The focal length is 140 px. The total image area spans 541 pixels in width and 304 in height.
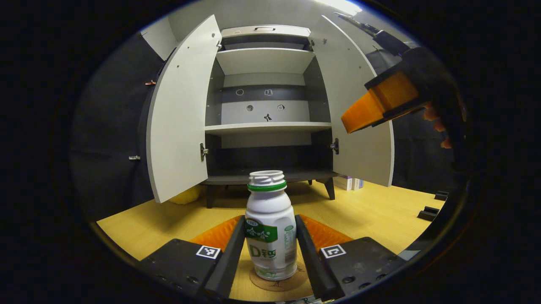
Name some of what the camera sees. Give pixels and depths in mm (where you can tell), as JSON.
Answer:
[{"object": "bottle", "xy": [271, 228], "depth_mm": 112}, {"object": "coaster", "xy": [279, 283]}, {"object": "cabinet", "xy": [267, 126], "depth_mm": 452}, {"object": "pale wooden table", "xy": [372, 211], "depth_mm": 335}]

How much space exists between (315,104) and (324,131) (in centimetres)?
18.3

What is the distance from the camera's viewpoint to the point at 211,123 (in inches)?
21.76

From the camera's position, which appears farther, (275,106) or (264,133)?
(275,106)

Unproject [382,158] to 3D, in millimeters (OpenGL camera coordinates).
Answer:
(268, -12, -240)

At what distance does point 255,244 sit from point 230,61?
82.3 cm

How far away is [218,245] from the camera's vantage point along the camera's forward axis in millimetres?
83

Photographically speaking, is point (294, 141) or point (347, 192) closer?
point (347, 192)

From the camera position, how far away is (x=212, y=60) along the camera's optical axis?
0.421 meters

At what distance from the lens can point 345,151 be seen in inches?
15.45

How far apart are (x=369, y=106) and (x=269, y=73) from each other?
77.2 centimetres

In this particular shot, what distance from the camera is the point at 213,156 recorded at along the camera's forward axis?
0.546 metres

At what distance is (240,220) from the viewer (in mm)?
132

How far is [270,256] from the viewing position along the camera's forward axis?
110mm

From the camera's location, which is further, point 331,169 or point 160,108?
point 331,169

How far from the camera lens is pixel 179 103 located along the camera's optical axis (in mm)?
264

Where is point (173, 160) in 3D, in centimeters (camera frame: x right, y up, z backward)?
(-21.9, -1.7, -25.1)

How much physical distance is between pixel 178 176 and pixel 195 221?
23.4 centimetres
